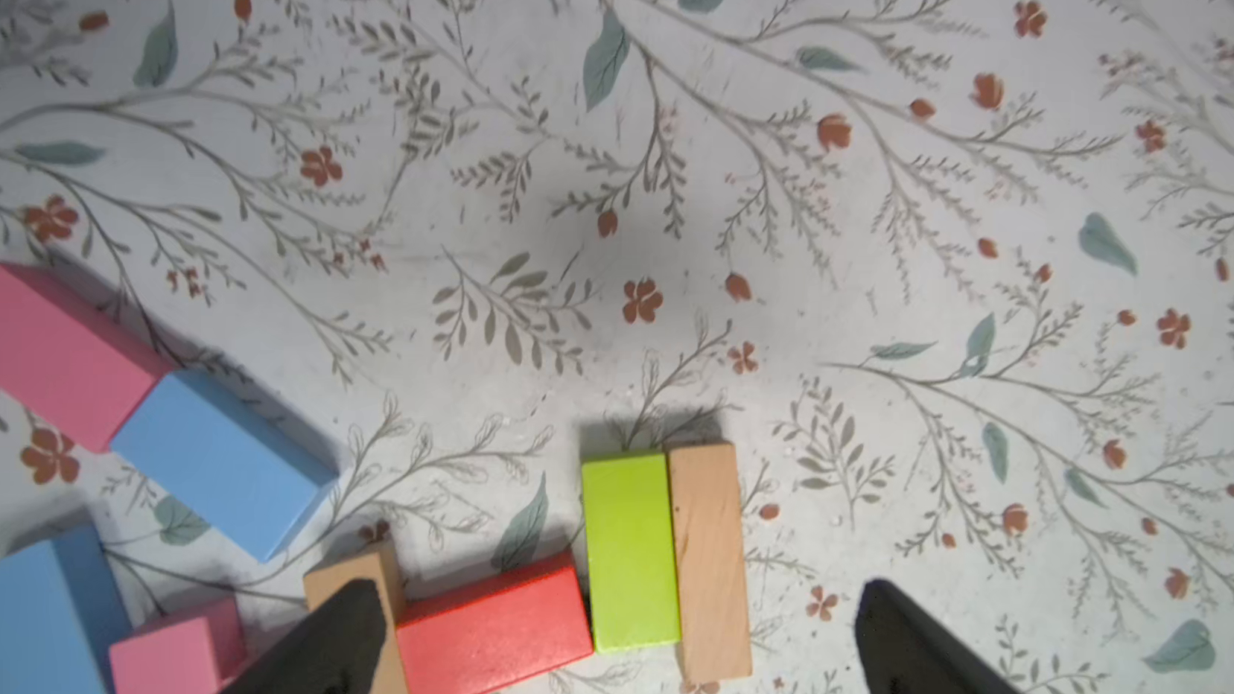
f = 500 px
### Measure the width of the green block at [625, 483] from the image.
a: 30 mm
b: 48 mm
a: 30 mm

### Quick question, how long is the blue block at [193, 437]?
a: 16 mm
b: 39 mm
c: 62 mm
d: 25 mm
c: 62 mm

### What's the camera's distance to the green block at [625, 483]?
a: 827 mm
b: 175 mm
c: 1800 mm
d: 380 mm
b: 175 mm

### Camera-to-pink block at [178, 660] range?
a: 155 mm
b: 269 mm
a: 155 mm

